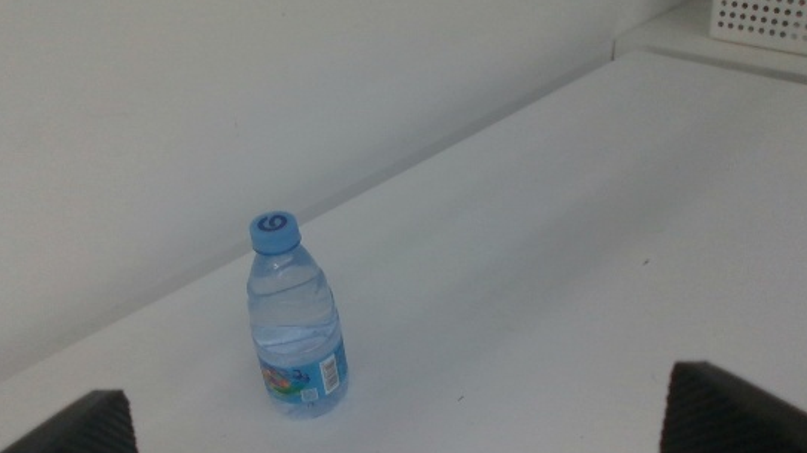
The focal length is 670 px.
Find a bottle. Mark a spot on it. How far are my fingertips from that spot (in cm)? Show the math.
Where the fingertips would meet: pixel (400, 426), depth ≈ 11.9 cm
Bottle: pixel (293, 321), depth ≈ 45.9 cm
Forward = object depth − fingertip depth = 45.9 − 11.9 = 34.0 cm
Right of the fingertips ≈ -6.2 cm
Down from the fingertips ≈ 1.0 cm
Straight-line distance = √(forward² + right² + down²) = √(34.0² + (-6.2)² + 1.0²) = 34.6 cm
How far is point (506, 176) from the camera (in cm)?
76.1
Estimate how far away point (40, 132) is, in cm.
57.4
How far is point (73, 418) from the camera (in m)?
0.102
